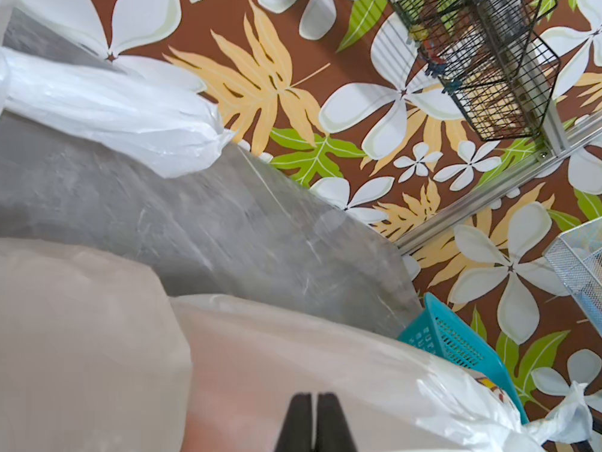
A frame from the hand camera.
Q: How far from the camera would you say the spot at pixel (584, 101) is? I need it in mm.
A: 729 mm
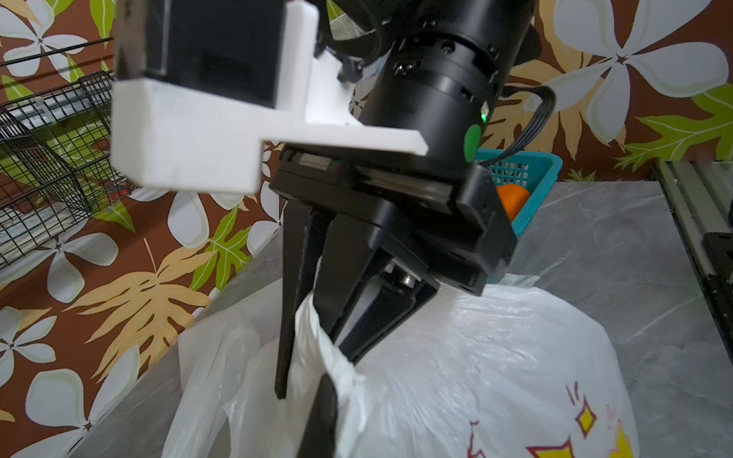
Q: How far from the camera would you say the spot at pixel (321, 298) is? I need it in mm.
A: 120 mm
